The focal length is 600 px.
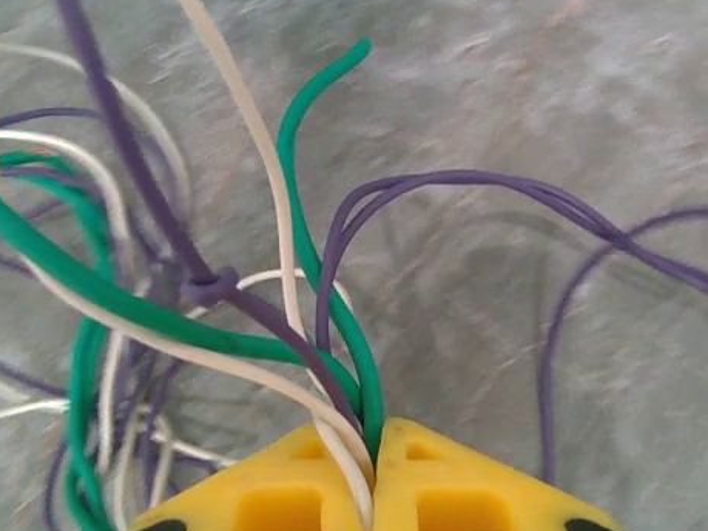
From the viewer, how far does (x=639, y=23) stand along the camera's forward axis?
0.127m

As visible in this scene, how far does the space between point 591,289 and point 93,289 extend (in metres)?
0.099

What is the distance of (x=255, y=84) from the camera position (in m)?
0.147

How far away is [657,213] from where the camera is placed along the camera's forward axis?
12.5 cm

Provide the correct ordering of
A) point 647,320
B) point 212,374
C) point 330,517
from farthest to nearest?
point 212,374, point 647,320, point 330,517

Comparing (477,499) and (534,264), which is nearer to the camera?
(477,499)

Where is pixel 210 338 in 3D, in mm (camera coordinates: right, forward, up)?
(-18, 77, -9)

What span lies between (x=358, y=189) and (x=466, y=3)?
0.165ft

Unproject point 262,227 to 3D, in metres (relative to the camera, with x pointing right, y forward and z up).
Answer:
(-0.022, 0.145, 0.009)

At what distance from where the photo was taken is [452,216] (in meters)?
0.135

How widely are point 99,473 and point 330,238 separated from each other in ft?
0.257

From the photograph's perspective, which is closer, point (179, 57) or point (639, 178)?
point (639, 178)

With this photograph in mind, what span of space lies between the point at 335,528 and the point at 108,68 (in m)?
0.137

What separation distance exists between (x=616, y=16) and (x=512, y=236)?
2.15 inches

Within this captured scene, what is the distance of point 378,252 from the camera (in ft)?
0.453

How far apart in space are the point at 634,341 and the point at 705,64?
2.42 inches

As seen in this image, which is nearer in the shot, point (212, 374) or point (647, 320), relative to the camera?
point (647, 320)

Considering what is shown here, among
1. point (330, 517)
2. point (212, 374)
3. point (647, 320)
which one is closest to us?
point (330, 517)

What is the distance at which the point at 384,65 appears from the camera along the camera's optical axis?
0.460ft

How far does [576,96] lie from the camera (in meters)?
0.130

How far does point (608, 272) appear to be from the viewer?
0.127 metres

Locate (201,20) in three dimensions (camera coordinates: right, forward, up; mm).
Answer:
(-39, 151, 63)

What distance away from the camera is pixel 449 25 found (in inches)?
5.40
